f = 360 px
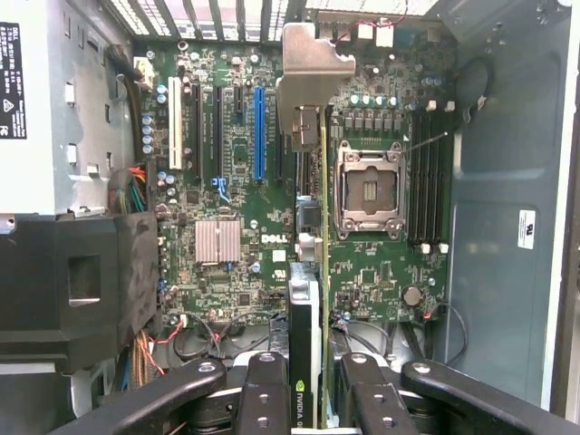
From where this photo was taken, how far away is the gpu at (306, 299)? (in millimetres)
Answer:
125 millimetres
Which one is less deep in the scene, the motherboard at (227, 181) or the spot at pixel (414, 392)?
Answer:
The spot at pixel (414, 392)
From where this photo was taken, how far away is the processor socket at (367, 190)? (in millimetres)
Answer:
374 millimetres
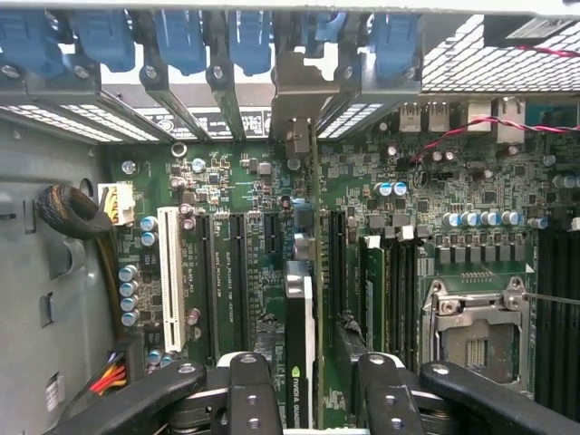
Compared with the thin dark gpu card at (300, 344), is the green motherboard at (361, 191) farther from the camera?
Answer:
Yes
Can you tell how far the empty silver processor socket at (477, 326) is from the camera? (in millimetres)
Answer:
238 millimetres
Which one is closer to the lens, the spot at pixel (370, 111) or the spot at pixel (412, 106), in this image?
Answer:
The spot at pixel (370, 111)
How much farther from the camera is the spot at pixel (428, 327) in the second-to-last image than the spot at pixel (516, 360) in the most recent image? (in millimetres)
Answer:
168 millimetres
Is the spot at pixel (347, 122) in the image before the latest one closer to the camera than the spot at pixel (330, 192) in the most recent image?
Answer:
No
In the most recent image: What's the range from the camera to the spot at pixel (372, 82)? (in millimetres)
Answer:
115 millimetres
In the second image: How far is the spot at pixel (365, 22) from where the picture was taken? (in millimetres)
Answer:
106 millimetres
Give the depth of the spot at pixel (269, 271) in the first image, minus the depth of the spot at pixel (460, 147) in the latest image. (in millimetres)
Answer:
146 millimetres
